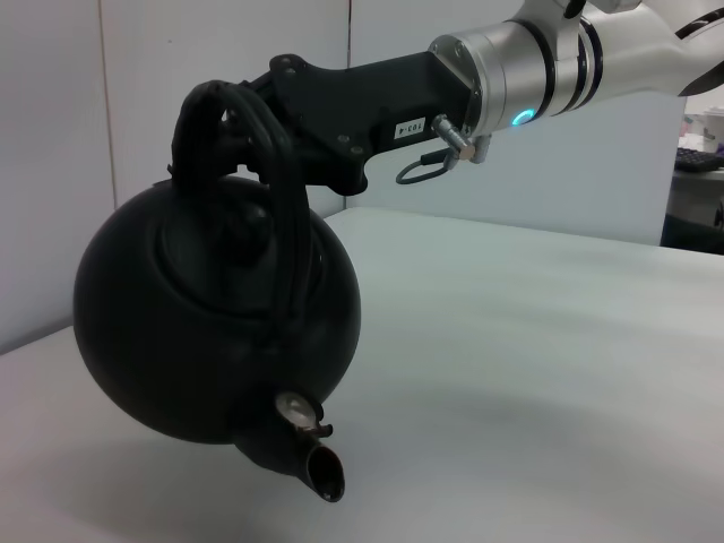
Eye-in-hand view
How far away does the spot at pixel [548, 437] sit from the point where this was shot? Close to 39.6 cm.
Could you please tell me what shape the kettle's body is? The kettle's body is rounded, almost like a ball.
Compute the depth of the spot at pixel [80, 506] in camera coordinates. It's 33.1 cm away.
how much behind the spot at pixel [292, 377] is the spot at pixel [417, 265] It's 41.6 cm farther away.
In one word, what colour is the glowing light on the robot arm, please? Blue
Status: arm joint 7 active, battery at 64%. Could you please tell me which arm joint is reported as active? Arm joint 7 is reported as active.
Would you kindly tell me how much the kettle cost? I'm sorry, but I can't tell the kettle's price from a photo.
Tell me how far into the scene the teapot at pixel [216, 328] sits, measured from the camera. Roughly 26.5 cm.
